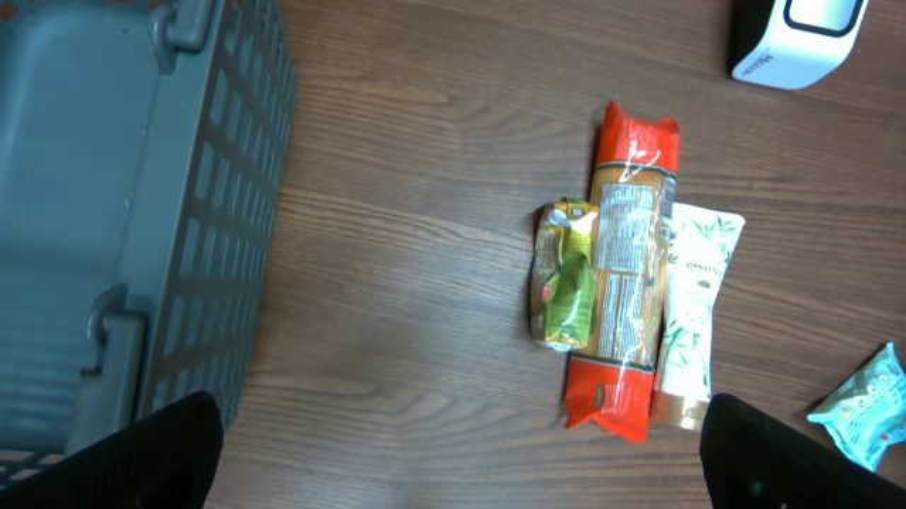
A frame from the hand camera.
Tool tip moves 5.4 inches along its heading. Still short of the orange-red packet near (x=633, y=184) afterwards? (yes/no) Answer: Yes.
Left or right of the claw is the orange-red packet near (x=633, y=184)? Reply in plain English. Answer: The lateral correction needed for the orange-red packet near (x=633, y=184) is to the right.
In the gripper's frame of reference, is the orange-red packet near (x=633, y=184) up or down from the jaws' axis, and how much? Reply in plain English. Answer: In the end effector's frame, the vertical correction needed to align with the orange-red packet near (x=633, y=184) is 2.1 inches down.
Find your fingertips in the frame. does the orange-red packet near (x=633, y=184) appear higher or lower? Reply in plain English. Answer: The orange-red packet near (x=633, y=184) is higher in the frame.
